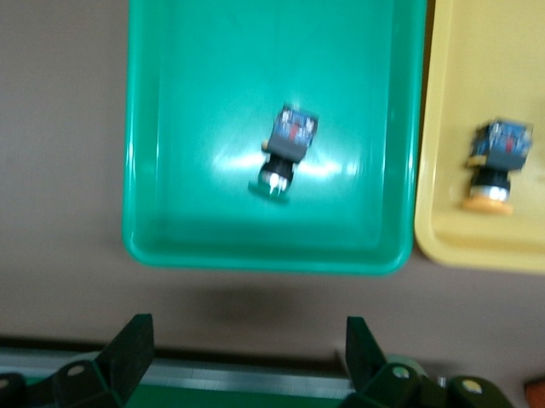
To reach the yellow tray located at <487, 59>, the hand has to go right.
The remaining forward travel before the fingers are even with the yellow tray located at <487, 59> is 15.9 centimetres.
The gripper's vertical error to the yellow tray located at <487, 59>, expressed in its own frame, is 17.8 centimetres up.
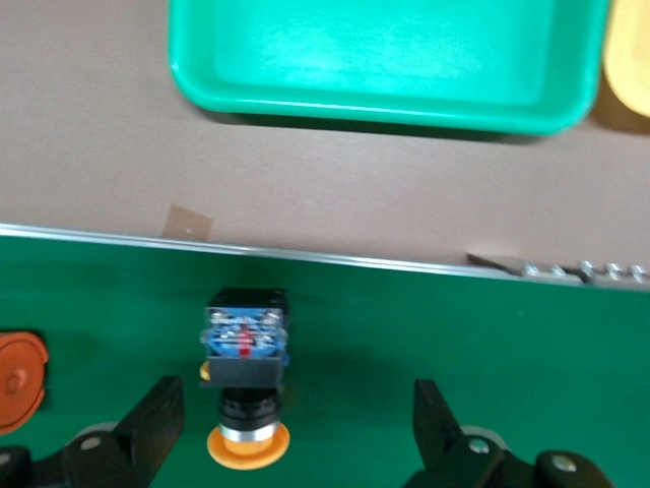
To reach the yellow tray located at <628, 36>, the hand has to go right.
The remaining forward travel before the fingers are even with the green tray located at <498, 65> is 10.6 centimetres.
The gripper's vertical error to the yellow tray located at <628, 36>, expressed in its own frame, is 17.2 centimetres up.
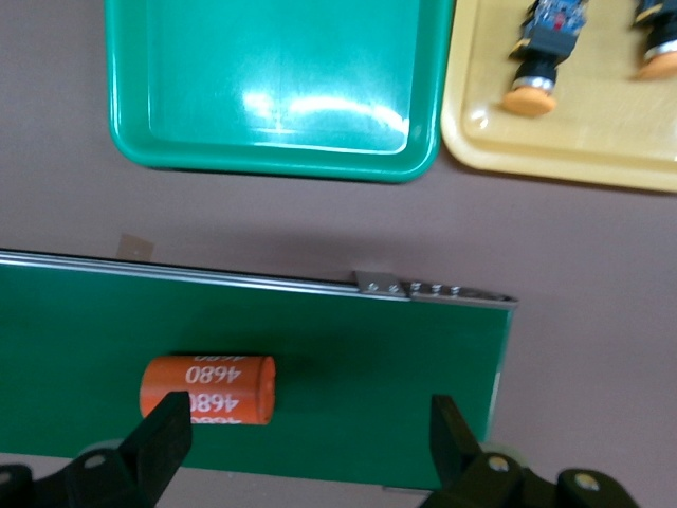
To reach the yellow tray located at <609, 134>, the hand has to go right.
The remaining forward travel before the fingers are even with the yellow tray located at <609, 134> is 18.2 centimetres.
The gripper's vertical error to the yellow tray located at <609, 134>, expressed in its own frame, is 13.8 centimetres up.
